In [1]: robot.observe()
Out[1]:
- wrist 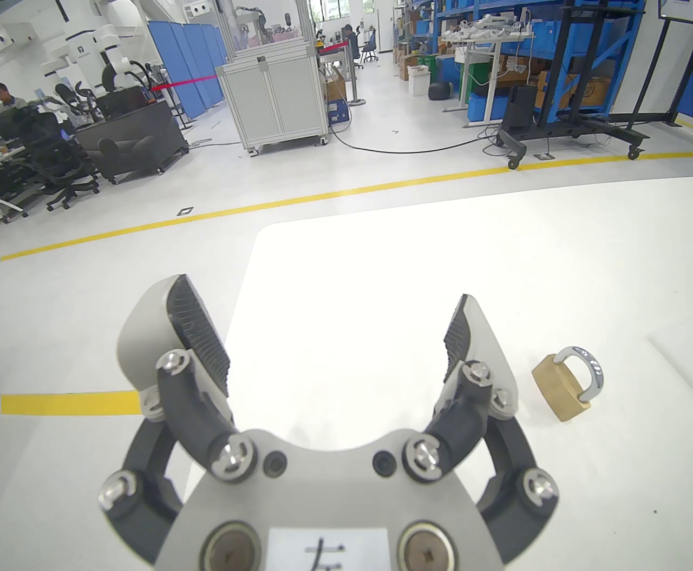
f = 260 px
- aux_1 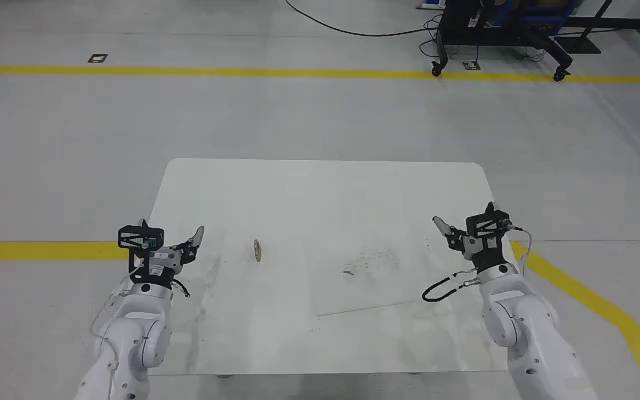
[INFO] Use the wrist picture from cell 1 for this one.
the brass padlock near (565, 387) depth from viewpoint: 0.7 feet
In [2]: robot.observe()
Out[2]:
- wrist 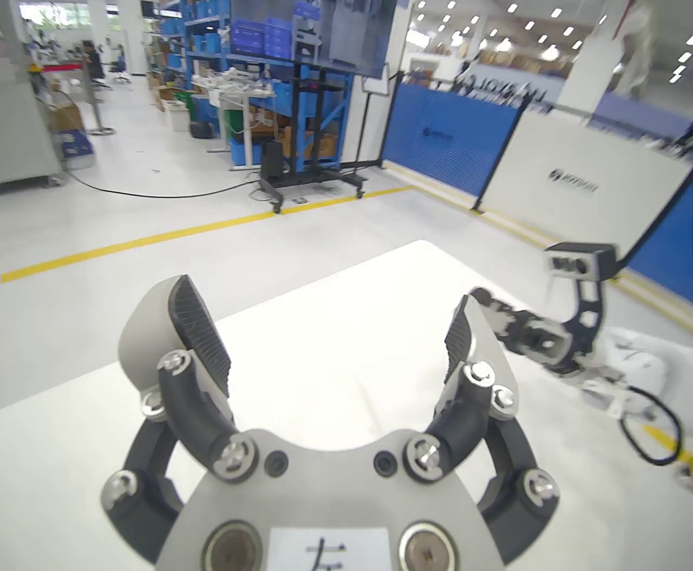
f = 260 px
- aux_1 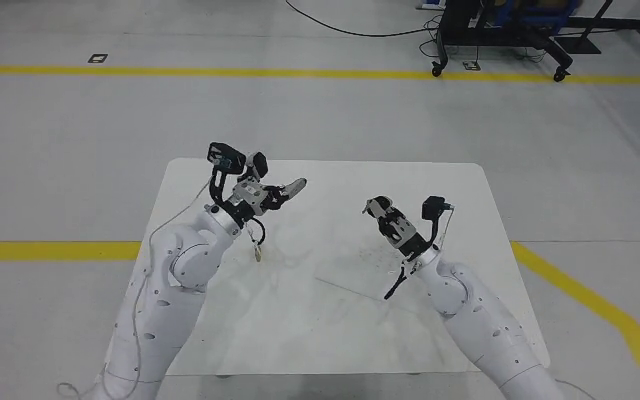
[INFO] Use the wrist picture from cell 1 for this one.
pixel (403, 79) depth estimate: 15.7 feet
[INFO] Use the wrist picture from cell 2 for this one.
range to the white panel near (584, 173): 6.9 feet
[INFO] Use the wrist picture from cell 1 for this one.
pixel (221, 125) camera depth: 14.4 feet
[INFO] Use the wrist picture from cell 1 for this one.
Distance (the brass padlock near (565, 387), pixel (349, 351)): 0.6 feet
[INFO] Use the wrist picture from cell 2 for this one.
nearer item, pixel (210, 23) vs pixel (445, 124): pixel (445, 124)
